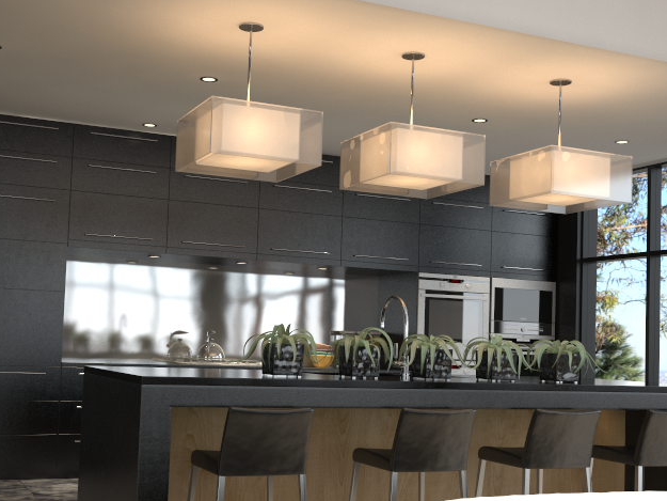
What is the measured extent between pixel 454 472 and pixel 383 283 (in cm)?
357

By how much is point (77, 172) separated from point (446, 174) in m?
3.11

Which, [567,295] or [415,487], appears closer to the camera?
[415,487]

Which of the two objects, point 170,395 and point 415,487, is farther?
point 415,487

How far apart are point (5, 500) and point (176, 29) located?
9.74 feet

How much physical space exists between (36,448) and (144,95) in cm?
253

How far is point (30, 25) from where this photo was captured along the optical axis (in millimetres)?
4636

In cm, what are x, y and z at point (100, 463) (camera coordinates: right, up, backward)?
(-105, -96, -420)

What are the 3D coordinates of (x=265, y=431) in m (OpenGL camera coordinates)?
(-0.27, -0.72, -3.74)

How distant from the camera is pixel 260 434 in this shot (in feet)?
12.2

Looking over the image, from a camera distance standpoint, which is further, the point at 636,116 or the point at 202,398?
the point at 636,116

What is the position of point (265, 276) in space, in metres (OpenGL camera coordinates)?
(-0.58, -0.22, -7.97)

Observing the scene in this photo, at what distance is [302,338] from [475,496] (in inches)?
48.0

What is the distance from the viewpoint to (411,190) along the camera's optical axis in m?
5.21

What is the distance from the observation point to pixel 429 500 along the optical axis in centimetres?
482

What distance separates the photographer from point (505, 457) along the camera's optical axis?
448cm

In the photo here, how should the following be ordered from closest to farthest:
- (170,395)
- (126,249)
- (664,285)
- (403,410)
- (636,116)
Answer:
1. (170,395)
2. (403,410)
3. (636,116)
4. (126,249)
5. (664,285)

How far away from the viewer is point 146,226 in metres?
6.86

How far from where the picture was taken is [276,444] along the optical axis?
12.4ft

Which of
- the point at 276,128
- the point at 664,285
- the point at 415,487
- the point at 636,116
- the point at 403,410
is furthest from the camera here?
the point at 664,285

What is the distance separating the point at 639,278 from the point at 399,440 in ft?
14.1

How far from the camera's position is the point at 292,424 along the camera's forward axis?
3786mm

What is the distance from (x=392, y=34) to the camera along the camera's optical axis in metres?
4.65
